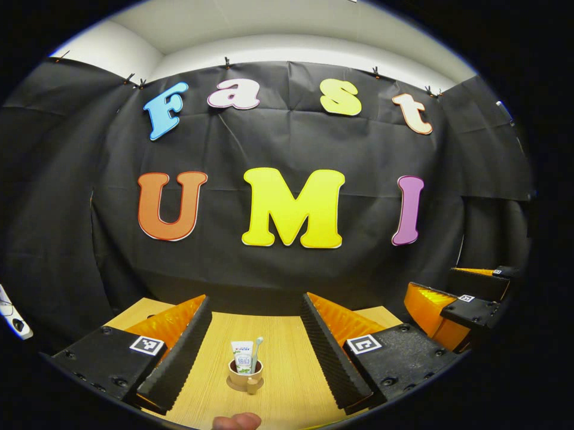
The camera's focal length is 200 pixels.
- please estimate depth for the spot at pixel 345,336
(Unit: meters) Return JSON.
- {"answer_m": 0.08}
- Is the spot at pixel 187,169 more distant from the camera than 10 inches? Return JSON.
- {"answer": true}
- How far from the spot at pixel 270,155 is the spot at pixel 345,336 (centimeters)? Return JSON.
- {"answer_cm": 62}
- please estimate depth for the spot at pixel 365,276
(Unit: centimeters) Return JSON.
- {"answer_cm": 64}
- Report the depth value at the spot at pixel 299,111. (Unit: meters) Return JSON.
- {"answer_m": 0.64}
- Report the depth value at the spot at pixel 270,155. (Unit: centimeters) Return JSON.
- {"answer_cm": 62}
